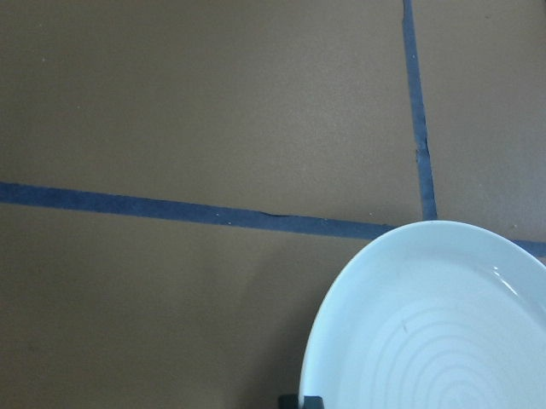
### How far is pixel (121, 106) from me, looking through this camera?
approx. 205 mm

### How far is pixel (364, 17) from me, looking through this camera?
approx. 270 mm

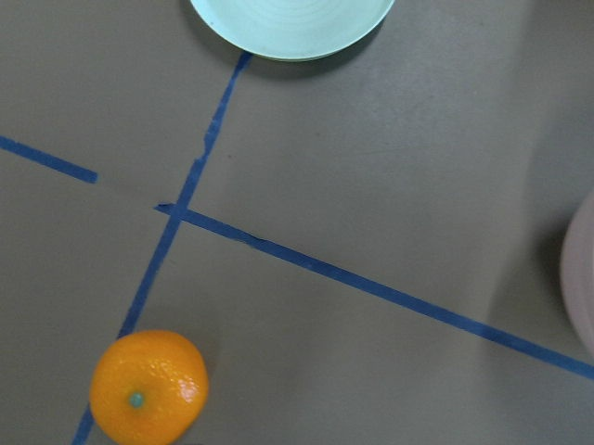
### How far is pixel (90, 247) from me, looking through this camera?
approx. 337 mm

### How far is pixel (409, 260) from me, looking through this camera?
approx. 334 mm

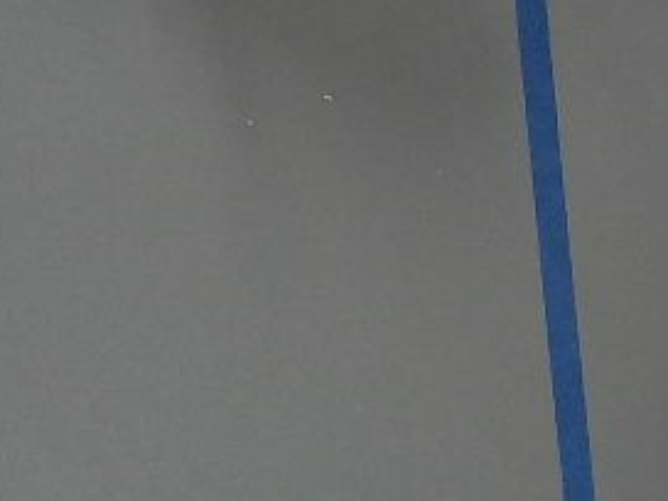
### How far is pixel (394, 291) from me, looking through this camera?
approx. 366 mm

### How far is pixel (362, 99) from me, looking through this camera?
approx. 363 mm

